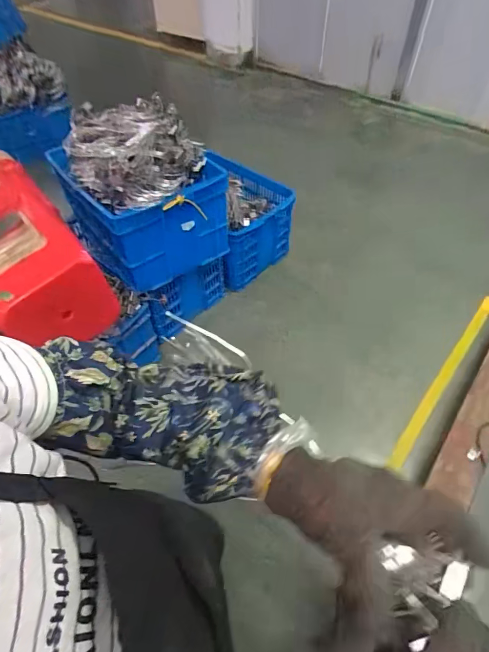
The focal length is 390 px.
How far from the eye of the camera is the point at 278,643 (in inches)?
37.05

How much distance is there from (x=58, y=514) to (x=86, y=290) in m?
0.876

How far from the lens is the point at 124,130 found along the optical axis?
121.5cm

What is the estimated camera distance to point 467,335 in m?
1.620

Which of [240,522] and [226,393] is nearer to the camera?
[226,393]

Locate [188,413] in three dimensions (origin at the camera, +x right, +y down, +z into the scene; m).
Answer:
(-0.051, 0.079, 0.355)

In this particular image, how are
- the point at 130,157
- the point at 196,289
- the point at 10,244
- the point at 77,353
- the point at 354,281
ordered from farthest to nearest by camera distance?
the point at 354,281
the point at 196,289
the point at 130,157
the point at 10,244
the point at 77,353

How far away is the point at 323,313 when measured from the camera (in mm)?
1930

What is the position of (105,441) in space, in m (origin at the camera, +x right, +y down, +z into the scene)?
(-0.119, 0.099, 0.335)

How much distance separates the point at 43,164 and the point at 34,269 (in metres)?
1.737

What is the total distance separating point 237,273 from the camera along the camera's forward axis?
1758mm

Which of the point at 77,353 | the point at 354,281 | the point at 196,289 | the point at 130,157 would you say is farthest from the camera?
the point at 354,281

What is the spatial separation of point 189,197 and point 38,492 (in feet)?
3.662

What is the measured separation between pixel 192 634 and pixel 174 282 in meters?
1.193

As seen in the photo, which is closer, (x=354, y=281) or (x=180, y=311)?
(x=180, y=311)

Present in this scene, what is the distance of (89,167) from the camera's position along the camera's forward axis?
3.943 ft

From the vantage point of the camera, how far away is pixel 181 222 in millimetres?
1260

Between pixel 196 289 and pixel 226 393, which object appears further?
pixel 196 289

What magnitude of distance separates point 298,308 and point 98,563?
175.6cm

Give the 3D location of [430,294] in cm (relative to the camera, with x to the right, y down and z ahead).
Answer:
(87.2, -15.0, 183.7)

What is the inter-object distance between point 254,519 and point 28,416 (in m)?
1.046

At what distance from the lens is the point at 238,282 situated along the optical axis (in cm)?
180.6

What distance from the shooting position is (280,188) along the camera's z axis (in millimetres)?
1761
